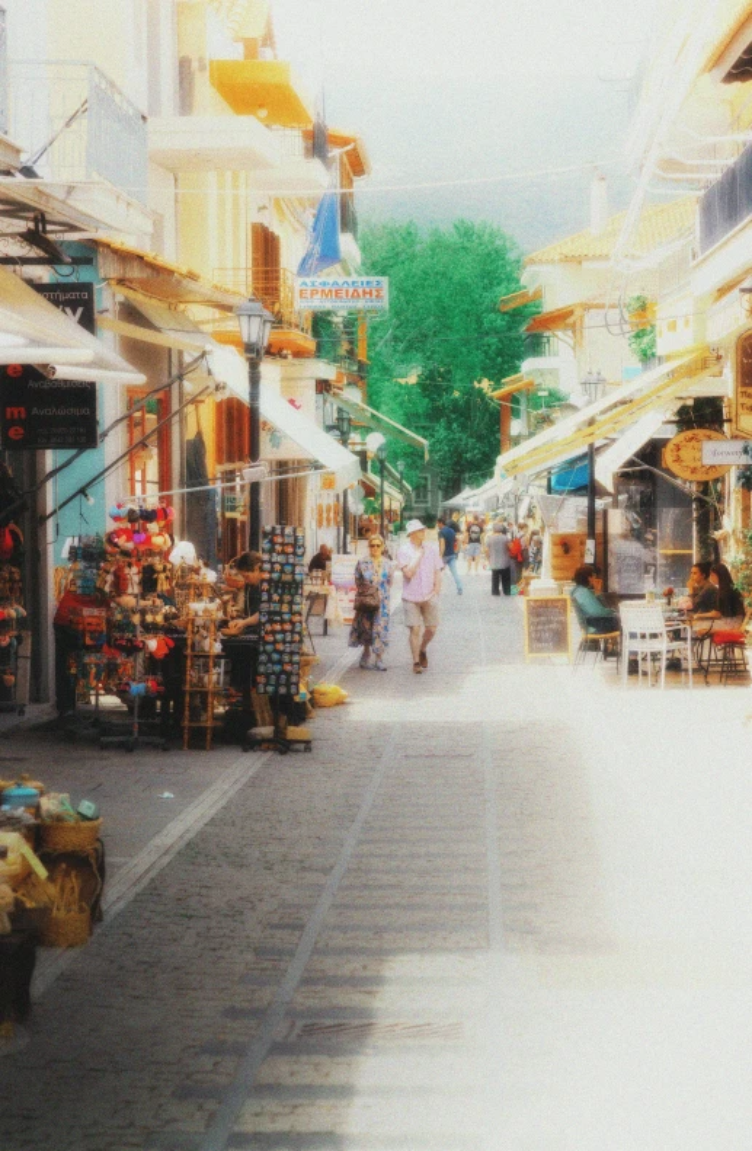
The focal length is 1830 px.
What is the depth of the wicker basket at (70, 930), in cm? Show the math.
Edge pixels: (42, 928), (92, 928)
Actual size: about 24.1 cm
Size in pixels = 92 - 42 = 50 px
Distance = focal length * actual size / size in pixels = 1830 * 24.1 / 50 = 882.1 cm
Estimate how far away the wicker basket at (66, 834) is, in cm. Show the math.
Edge pixels: (40, 838), (100, 836)
Actual size: about 28.7 cm
Size in pixels = sqrt((100 - 40)^2 + (838 - 836)^2) = 60 px
Distance = focal length * actual size / size in pixels = 1830 * 28.7 / 60 = 875.4 cm
